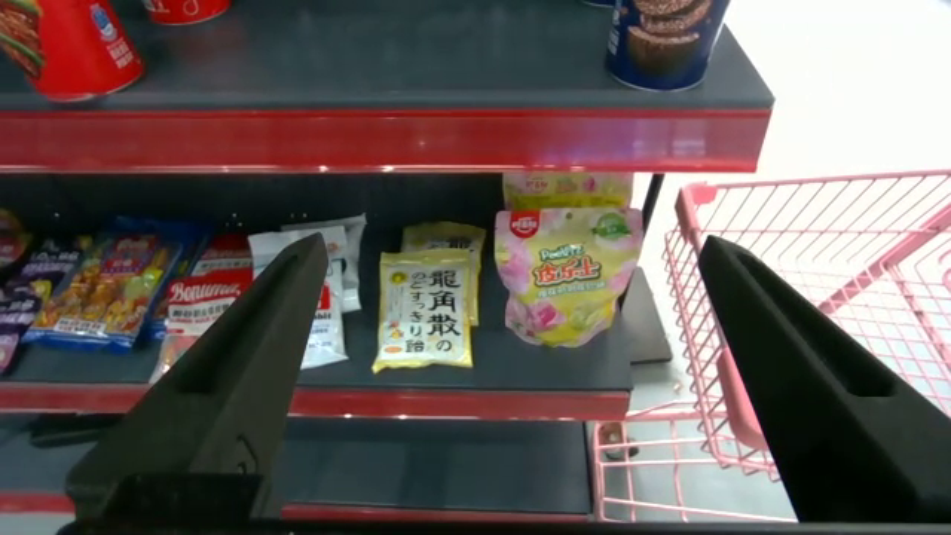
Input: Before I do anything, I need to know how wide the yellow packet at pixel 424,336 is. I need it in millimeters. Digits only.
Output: 120
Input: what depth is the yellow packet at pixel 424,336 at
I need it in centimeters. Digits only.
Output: 67.0
